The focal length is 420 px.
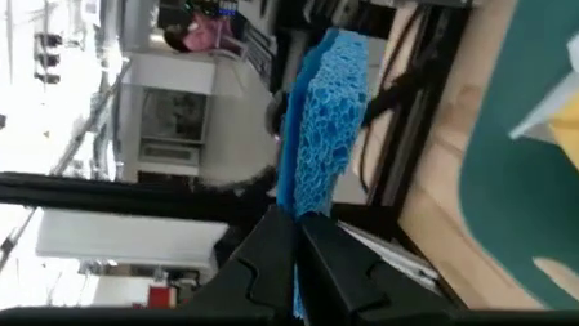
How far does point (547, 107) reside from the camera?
28.8 cm

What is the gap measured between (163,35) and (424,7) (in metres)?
4.27

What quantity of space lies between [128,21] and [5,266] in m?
2.74

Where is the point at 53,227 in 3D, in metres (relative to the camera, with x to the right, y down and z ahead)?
(-2.104, 0.577, 3.575)

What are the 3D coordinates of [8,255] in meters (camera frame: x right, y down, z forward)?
(-2.192, 0.727, 3.096)

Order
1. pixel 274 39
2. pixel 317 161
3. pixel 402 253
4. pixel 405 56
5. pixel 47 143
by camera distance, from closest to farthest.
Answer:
pixel 317 161 → pixel 402 253 → pixel 405 56 → pixel 274 39 → pixel 47 143

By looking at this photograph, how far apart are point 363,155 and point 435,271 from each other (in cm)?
24.8

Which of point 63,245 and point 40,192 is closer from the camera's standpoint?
point 40,192

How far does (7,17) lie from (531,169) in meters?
4.34

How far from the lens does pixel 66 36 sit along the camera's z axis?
422.2 cm

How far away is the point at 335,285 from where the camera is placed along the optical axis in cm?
6.8

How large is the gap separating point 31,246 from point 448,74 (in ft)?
12.86

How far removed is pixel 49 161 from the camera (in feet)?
13.22

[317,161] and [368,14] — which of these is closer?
[317,161]

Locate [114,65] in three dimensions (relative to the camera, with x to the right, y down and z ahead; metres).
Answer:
(-1.959, -1.092, 4.495)

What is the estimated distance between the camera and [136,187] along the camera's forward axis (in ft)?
1.70

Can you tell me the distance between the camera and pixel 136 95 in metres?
4.67

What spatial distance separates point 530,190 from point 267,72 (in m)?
0.85

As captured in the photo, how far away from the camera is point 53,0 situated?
4.11 meters

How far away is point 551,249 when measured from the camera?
11.40 inches

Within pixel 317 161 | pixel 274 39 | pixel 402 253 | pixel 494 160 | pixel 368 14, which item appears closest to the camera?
pixel 317 161

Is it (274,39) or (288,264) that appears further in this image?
(274,39)

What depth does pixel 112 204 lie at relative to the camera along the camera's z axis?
50.3cm
